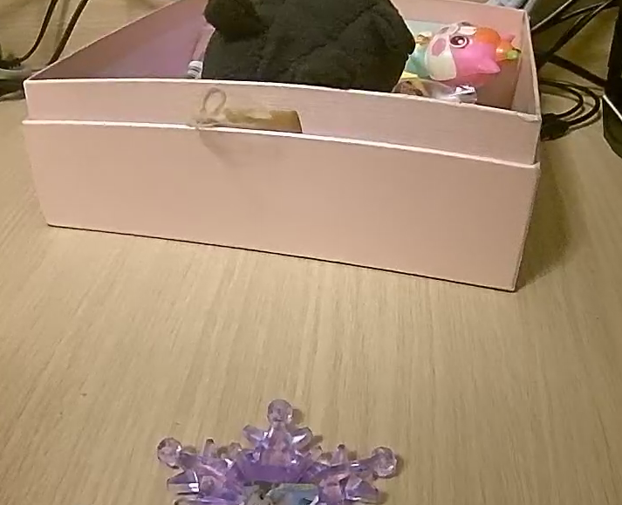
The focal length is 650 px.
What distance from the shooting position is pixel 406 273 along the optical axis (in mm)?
238

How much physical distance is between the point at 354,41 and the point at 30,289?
152mm

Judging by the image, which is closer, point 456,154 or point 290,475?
point 290,475

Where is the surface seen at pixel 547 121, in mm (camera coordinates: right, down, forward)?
(138, -81, 364)

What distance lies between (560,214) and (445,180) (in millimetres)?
99

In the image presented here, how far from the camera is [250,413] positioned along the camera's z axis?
0.182 m

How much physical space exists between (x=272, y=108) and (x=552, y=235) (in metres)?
0.133

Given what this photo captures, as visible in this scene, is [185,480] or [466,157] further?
[466,157]

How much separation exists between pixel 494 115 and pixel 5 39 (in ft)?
1.386

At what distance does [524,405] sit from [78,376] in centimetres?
14.0

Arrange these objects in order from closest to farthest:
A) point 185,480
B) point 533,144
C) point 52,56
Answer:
point 185,480, point 533,144, point 52,56

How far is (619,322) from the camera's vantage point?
218 mm

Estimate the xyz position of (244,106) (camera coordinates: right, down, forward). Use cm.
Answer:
(-2.3, -5.0, 21.9)

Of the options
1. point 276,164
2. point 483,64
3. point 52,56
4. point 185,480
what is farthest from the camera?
point 52,56

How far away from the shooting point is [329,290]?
0.760 feet

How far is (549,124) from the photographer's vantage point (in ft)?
1.185

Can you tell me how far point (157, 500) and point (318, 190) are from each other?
0.391 ft

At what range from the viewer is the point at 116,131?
0.235m

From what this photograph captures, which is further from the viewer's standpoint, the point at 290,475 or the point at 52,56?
the point at 52,56

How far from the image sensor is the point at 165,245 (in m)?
0.258

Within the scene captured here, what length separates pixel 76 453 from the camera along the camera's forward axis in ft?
0.552

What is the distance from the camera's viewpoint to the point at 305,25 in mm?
220

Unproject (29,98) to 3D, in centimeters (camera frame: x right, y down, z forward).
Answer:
(-11.2, -6.6, 24.0)
